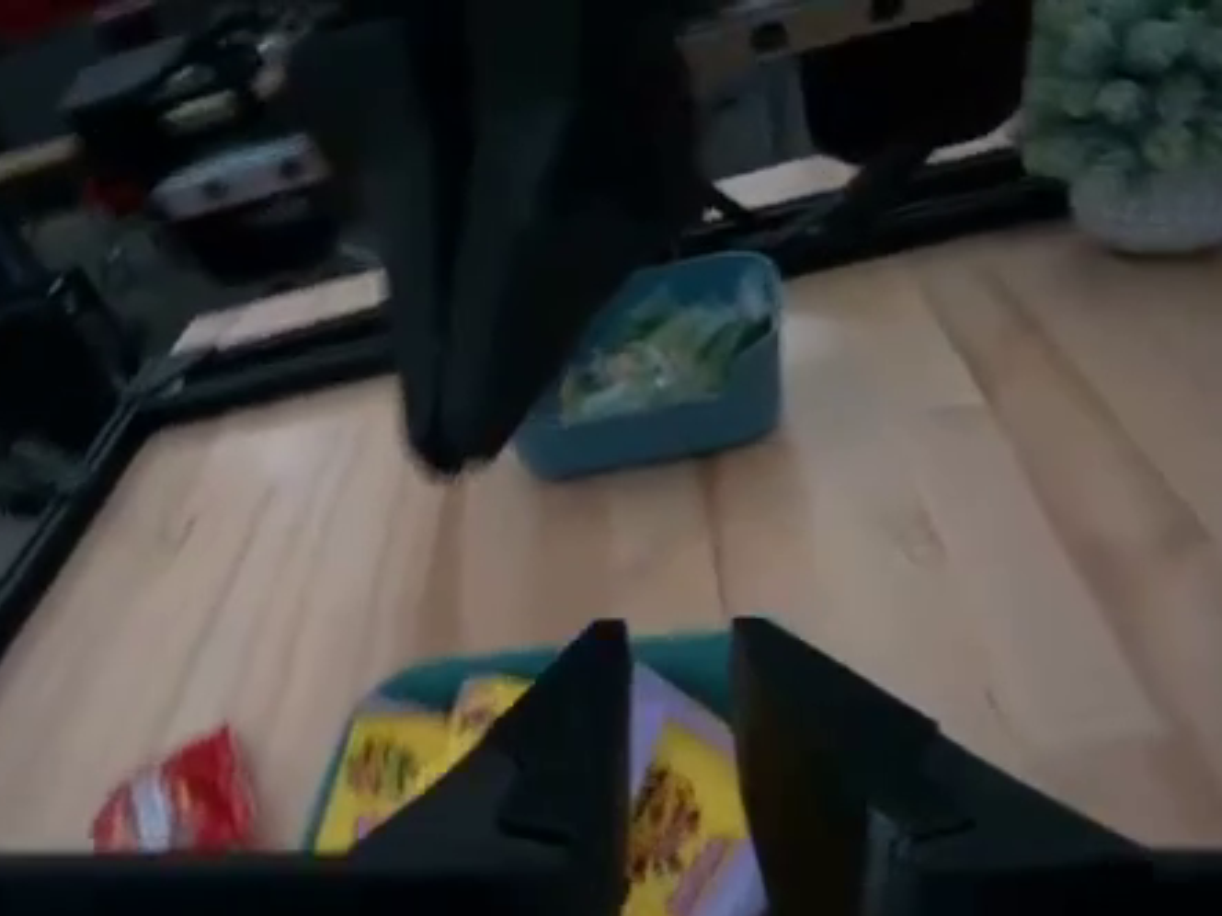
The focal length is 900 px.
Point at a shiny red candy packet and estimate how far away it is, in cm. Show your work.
Pixel: (177, 809)
Edges: (114, 789), (249, 789)
Apparent size = 249 − 114 = 135 px
True size ≈ 5.3 cm
Distance from the camera = focal length × true size ÷ apparent size = 900 × 5.3 ÷ 135 = 35.3 cm
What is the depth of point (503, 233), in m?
0.14
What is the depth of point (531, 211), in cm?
14.2
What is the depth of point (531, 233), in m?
0.14
